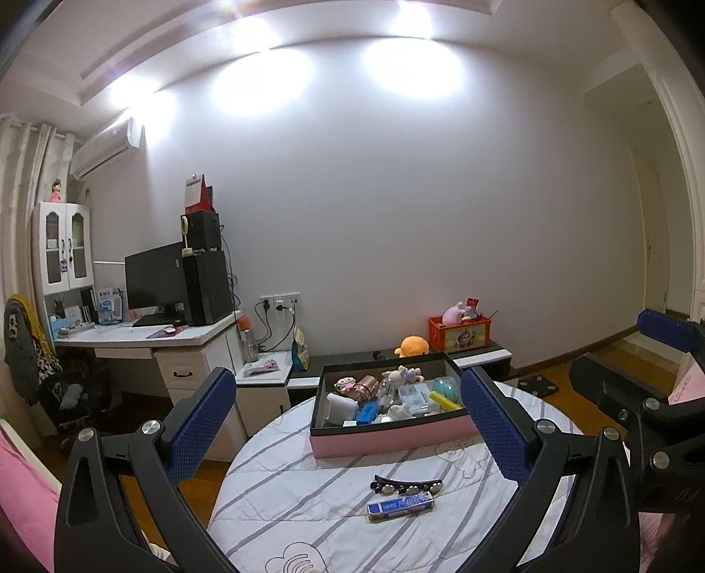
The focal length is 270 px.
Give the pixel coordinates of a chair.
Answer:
(31, 353)

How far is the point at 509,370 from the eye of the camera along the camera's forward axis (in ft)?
3.990

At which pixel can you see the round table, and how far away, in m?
[282, 494], 0.277 m

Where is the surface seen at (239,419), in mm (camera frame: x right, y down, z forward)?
(-551, 676, 1225)

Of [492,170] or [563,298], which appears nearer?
[492,170]

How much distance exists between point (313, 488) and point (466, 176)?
1698 millimetres

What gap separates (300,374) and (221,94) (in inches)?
73.66

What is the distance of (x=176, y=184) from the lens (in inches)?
56.58

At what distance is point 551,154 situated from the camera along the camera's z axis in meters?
1.405

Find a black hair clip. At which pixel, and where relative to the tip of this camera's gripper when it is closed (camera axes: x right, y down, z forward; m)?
[406, 484], offset (0.078, 0.211, 0.143)

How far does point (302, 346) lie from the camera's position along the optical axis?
4.634 ft

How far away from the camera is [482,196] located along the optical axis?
4.795 ft

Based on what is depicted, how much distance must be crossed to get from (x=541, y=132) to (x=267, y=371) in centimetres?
246.5

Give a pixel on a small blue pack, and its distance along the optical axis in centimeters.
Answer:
(400, 507), 23.3 centimeters

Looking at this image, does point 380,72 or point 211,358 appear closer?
point 211,358

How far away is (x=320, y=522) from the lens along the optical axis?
229mm

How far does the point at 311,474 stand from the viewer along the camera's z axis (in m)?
0.317

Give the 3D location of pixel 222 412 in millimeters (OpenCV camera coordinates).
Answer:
(-49, 49, 92)

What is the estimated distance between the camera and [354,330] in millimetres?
1564

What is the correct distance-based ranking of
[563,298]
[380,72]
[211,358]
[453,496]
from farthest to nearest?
[563,298] → [380,72] → [211,358] → [453,496]

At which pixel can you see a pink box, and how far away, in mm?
[392, 437], 351 mm

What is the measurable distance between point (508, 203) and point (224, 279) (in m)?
1.798
